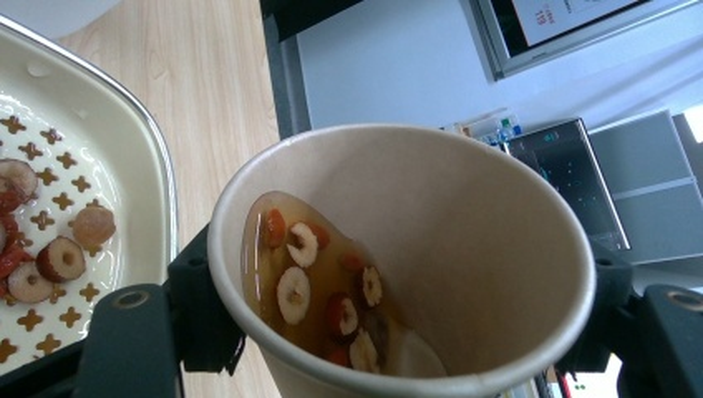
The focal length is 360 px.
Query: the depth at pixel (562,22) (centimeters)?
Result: 122.8 centimeters
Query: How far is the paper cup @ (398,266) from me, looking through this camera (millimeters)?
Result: 129 millimeters
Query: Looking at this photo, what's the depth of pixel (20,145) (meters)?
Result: 0.140 meters
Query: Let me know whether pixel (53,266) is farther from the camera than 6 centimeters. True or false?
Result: true
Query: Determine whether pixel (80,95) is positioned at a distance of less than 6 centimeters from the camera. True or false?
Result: false
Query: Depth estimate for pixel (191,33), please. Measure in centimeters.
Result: 39.8 centimeters
